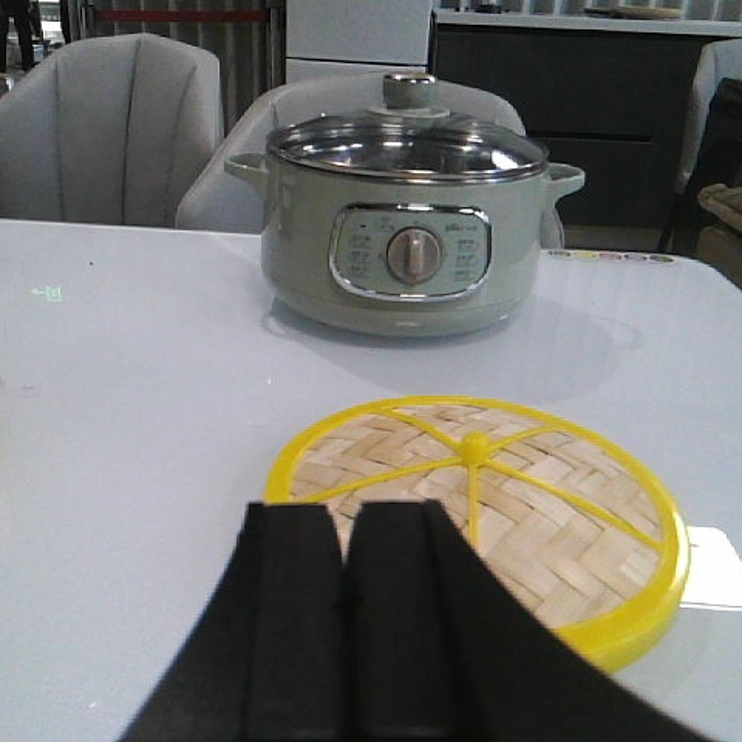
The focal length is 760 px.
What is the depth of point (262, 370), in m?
0.571
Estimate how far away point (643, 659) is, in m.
0.336
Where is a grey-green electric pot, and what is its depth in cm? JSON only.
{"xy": [401, 223], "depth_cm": 55.2}
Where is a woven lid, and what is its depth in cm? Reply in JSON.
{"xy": [566, 517], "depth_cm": 37.2}
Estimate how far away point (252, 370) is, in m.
0.571
